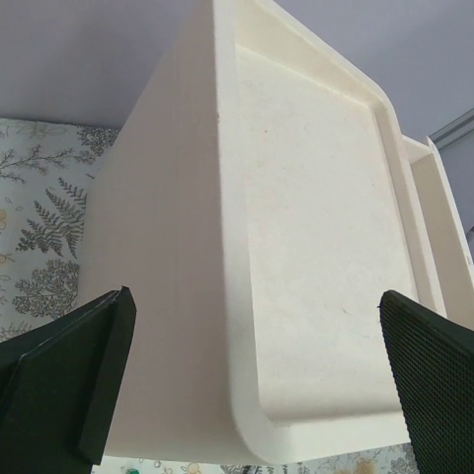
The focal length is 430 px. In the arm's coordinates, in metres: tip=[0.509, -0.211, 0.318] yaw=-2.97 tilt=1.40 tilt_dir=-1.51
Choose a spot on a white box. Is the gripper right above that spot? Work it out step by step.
White box: pixel (272, 211)
Spot straight below the gripper: (210, 319)
Gap right in the image ~ 0.047 m
Gap up in the image ~ 0.079 m
Image right, in the arm's axes = (cos(yaw), sin(yaw)) = (cos(-2.97), sin(-2.97)) = (-0.985, -0.171)
Image up, in the arm's axes = (-sin(yaw), cos(yaw)) = (0.171, -0.985)
Move = gap right * image right + gap up * image up = 0.047 * (-0.985, -0.171) + 0.079 * (0.171, -0.985) = (-0.033, -0.086) m
Target = tip + move = (0.509, -0.211) + (-0.033, -0.086) = (0.476, -0.297) m
Distance to move = sqrt((-0.033)**2 + (-0.086)**2) = 0.092 m
Lined up (within 0.02 m)? 0.092 >= 0.02, so no
